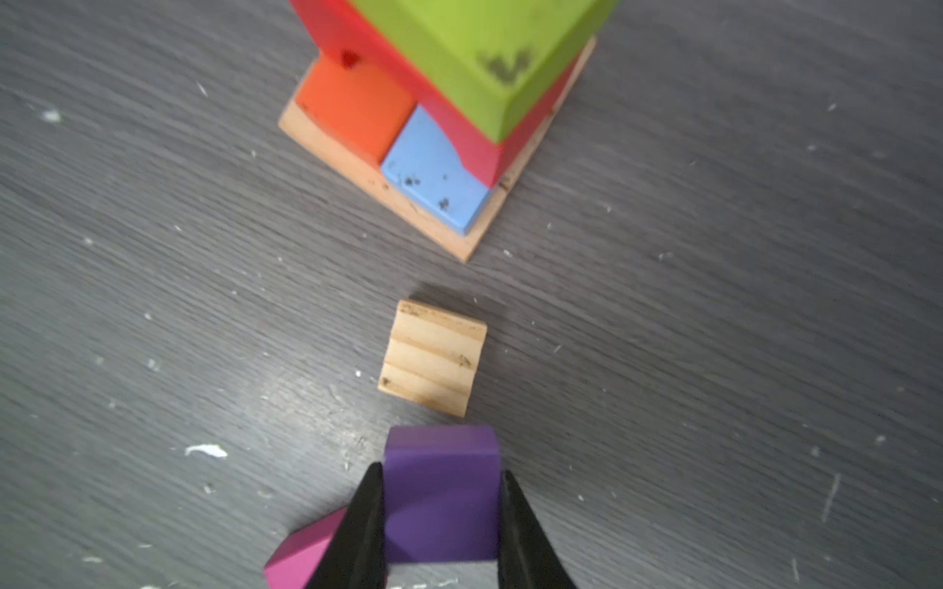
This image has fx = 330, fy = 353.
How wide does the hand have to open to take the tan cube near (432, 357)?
I'd say 2.9 cm.
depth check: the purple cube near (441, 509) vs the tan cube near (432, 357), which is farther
It's the tan cube.
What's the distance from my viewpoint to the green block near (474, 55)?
4.6 cm.
